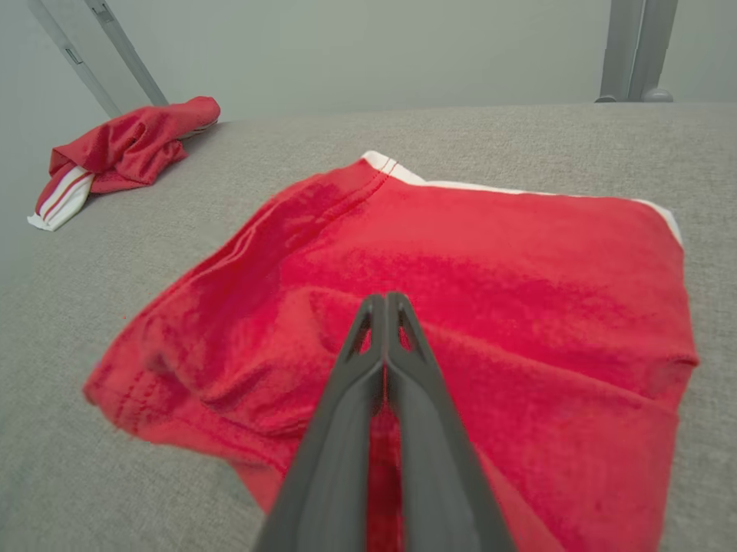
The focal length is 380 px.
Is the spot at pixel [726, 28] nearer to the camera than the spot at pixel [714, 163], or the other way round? The spot at pixel [714, 163].
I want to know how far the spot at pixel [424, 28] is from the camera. ~51.5 centimetres.
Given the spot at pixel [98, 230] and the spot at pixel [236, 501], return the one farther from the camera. The spot at pixel [98, 230].
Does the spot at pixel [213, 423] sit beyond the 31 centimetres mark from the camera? No.
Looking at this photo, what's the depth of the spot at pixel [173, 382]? ~13.1 centimetres.
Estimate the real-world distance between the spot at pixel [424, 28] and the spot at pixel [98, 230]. ~47.5 centimetres.
